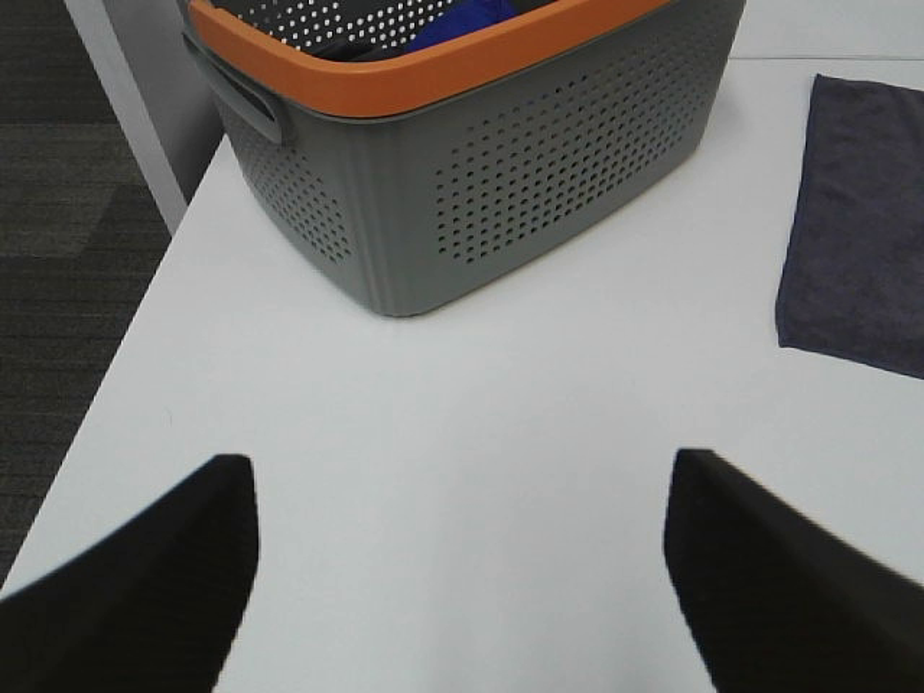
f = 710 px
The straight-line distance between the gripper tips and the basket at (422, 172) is 28.8 centimetres.
